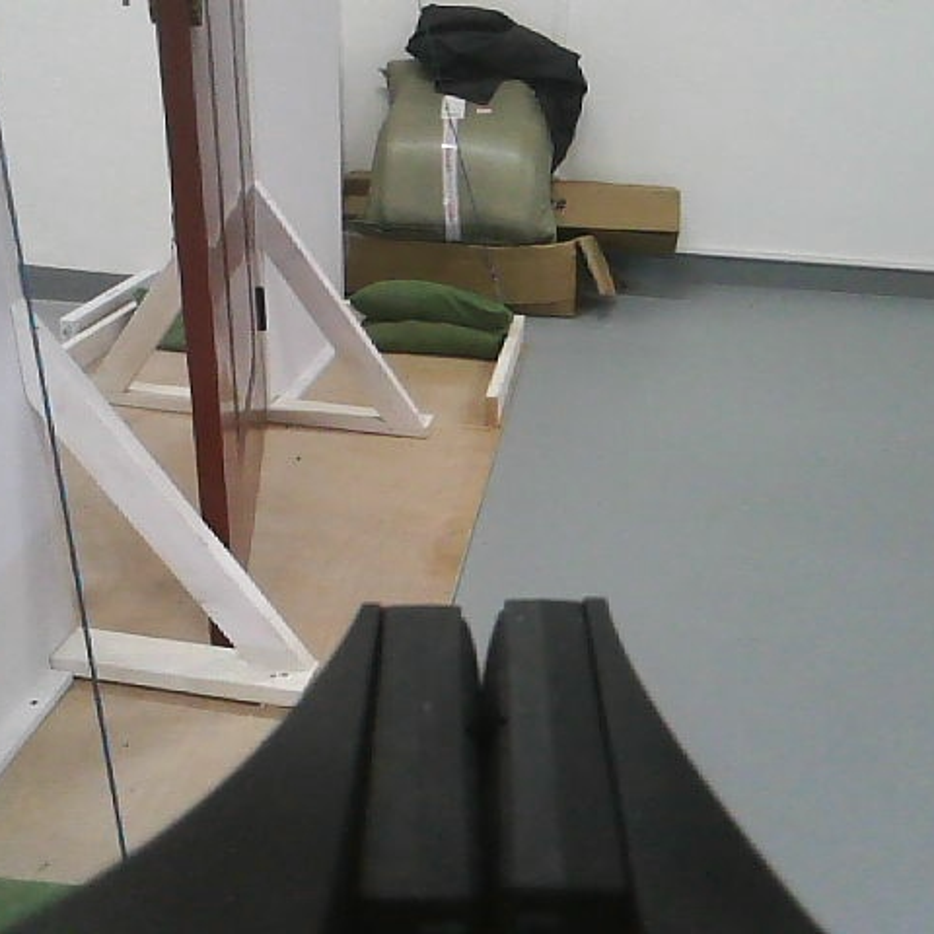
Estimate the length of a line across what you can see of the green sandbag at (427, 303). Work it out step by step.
Real span ≈ 44.7 cm
Opposite edges: (353, 297), (508, 310)
Span in the image = √((508 - 353)² + (310 - 297)²) = 156 px
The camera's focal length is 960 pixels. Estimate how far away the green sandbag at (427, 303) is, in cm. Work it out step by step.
Distance from the camera = focal length · real span / span in the image = 960 · 44.7 / 156 = 275.1 cm
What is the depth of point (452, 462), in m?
2.167
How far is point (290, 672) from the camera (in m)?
1.424
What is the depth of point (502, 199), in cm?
304.6
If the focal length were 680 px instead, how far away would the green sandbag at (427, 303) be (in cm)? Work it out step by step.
Distance from the camera = focal length · real span / span in the image = 680 · 44.7 / 156 = 194.8 cm
